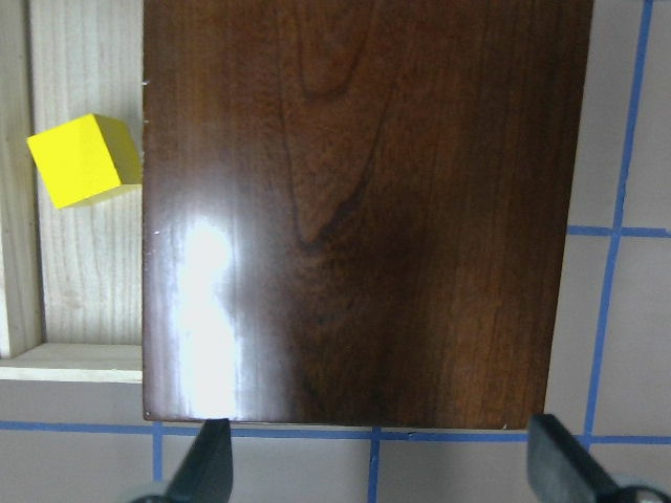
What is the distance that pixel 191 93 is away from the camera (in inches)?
11.08

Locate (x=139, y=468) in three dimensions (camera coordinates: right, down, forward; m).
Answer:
(-0.221, 0.241, 0.542)

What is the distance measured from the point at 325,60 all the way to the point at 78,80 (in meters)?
0.204

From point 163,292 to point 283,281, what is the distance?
74mm

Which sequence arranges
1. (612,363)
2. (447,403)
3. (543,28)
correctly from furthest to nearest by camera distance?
(612,363) > (447,403) > (543,28)

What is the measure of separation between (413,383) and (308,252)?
108 mm

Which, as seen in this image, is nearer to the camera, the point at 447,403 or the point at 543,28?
the point at 543,28

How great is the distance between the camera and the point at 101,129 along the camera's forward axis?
1.056 feet

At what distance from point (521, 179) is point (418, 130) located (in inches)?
2.75

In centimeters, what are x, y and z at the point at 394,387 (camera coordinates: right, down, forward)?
(3.6, 8.6, 31.2)

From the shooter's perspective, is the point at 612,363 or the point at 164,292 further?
the point at 612,363

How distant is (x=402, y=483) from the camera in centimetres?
55.3

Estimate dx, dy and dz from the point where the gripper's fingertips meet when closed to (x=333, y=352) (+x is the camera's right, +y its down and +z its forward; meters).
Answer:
(-0.015, 0.005, 0.147)

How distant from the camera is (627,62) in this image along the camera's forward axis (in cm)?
49.7

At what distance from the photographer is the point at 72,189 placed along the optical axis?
32.5 centimetres

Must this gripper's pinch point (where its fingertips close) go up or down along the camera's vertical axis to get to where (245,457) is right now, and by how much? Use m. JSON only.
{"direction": "down", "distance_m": 0.170}

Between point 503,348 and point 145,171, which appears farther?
point 503,348

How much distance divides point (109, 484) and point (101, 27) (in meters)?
0.472

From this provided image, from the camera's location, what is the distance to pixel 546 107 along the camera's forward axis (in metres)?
0.290

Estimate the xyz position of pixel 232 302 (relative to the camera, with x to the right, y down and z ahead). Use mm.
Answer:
(-66, 30, 300)

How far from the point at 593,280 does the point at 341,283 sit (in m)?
0.360

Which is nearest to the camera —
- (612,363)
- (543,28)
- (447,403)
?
(543,28)

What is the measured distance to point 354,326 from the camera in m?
0.306

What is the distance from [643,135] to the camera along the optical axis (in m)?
0.509

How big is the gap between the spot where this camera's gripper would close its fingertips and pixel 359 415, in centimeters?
16.1

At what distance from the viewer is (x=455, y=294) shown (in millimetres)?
305

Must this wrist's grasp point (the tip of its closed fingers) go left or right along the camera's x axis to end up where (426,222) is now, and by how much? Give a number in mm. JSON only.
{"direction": "right", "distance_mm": 41}
